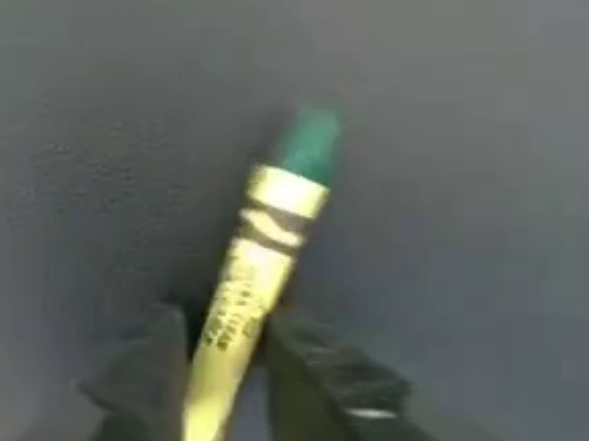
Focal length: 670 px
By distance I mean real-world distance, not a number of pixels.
Operator: Point (475, 177) to point (52, 310), how far?
Robot: 7.2 cm
Operator: how about point (179, 56), is it farther than 6 cm from the camera
Robot: yes
Operator: I need the actual distance from point (327, 208) to point (179, 56), not the on-screen one.
Robot: 3.4 cm
Operator: distance camera point (427, 50)
Robot: 10.9 cm
Operator: Next, the distance between point (163, 306) and point (520, 349).
Robot: 6.1 cm
